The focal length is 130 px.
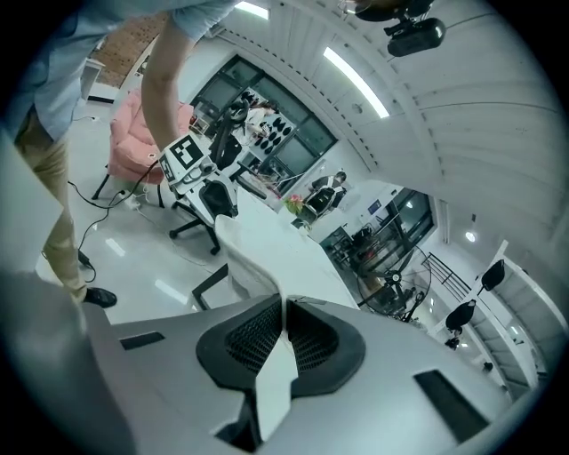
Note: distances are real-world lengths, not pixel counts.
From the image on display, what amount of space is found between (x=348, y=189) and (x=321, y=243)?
1.547 meters

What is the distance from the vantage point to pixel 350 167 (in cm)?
306.8

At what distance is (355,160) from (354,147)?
13.38 inches

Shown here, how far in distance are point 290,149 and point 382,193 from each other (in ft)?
9.649

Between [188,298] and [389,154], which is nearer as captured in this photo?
[188,298]

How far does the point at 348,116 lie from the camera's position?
2.308 meters

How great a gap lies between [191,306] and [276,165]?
3.346m

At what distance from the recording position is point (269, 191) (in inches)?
116.62

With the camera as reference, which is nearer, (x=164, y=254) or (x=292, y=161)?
(x=164, y=254)

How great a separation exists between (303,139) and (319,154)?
1.831ft

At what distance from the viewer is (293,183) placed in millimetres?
3402

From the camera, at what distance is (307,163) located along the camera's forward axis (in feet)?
10.814

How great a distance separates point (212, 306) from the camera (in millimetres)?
786

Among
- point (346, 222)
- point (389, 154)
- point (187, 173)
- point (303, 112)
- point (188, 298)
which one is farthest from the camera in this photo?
point (346, 222)

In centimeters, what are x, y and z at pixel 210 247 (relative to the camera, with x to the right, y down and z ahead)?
(-71.5, 16.0, 118.1)

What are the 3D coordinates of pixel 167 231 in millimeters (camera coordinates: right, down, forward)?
(-985, 7, 915)

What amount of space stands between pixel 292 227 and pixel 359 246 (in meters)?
3.873

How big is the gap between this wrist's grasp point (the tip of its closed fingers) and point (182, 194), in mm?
264

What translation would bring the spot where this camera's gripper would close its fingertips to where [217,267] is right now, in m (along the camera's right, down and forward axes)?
(-0.591, 0.268, 0.984)

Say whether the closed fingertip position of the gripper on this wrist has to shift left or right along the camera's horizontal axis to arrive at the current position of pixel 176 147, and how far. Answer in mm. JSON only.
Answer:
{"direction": "left", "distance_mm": 184}

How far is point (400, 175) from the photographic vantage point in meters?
2.287

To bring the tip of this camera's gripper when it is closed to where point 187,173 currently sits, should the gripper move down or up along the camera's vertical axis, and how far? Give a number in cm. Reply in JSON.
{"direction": "up", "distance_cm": 16.0}

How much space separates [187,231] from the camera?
1.084 m

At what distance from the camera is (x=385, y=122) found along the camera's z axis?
1.627 metres

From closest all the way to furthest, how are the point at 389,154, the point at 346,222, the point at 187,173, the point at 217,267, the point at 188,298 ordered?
1. the point at 187,173
2. the point at 188,298
3. the point at 217,267
4. the point at 389,154
5. the point at 346,222

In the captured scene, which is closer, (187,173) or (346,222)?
(187,173)

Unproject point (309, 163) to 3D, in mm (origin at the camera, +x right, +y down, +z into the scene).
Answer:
(648, -1762, 3302)
